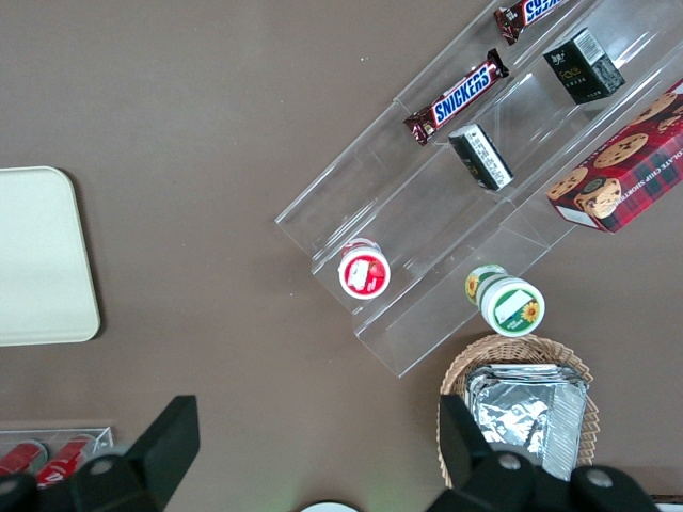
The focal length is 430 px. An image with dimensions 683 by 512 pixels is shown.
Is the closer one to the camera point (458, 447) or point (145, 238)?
point (458, 447)

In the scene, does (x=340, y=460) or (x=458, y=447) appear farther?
(x=340, y=460)

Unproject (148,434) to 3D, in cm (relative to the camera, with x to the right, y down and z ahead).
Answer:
(-5.4, 5.0, 11.6)

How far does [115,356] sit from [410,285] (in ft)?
1.493

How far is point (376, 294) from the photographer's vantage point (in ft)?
1.365

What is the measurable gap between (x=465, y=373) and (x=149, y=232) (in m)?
0.502

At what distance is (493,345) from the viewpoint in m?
0.601

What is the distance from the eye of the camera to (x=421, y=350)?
20.56 inches

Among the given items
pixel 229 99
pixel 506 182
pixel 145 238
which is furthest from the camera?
pixel 145 238

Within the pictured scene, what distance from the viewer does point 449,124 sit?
51.7 cm

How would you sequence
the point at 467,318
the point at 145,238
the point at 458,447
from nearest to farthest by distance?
1. the point at 458,447
2. the point at 467,318
3. the point at 145,238

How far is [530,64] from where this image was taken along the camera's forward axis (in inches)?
21.00

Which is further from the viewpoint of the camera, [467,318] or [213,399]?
[213,399]

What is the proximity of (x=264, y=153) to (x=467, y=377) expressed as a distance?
0.430 metres

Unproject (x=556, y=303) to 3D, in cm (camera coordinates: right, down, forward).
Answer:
(30.8, 7.5, 62.8)

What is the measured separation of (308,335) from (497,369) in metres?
0.273

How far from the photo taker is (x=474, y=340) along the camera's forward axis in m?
0.647

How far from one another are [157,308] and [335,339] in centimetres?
26.6

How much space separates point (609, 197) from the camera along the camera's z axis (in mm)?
356

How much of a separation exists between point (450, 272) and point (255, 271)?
27.5 cm

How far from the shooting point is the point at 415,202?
58.9cm

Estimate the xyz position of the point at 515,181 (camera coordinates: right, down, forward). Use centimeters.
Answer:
(22.0, -9.3, 55.5)

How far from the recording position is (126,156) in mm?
572
